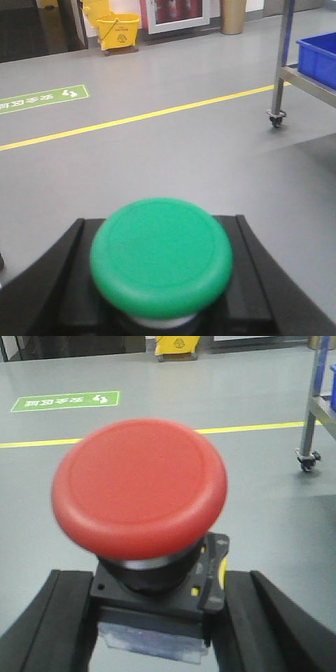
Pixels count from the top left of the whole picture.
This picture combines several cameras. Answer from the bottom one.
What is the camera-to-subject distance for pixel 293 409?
254.9 cm

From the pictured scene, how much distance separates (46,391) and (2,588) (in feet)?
6.681

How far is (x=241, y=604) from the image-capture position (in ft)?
0.332

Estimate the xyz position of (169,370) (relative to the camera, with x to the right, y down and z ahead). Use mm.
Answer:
(14, -1127, 3305)

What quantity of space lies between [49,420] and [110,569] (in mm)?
2718

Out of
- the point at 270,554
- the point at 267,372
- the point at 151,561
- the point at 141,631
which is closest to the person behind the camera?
the point at 151,561

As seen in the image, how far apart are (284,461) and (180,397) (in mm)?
1071

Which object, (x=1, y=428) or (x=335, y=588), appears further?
(x=1, y=428)

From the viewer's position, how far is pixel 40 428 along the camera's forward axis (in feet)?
8.367

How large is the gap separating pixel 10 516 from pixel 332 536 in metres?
1.400

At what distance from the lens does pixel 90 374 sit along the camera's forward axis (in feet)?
10.959

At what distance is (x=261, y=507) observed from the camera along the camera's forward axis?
1.775m

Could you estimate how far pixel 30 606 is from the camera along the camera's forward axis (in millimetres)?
97

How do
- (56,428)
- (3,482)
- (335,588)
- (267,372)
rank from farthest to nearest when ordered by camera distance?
(267,372), (56,428), (3,482), (335,588)

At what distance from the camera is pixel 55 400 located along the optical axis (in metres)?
2.927

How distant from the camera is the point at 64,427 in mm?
2540

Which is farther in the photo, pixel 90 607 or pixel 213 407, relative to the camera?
pixel 213 407

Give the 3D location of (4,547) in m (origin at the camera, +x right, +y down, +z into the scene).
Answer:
(-0.689, 0.183, 1.648)

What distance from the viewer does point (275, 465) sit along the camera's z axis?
6.702 feet

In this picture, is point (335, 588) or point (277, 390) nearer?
point (335, 588)

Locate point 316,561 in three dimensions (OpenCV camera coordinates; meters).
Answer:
(0.554, 0.213, 1.506)

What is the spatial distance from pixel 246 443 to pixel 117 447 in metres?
2.215

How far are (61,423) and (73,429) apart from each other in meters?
0.146
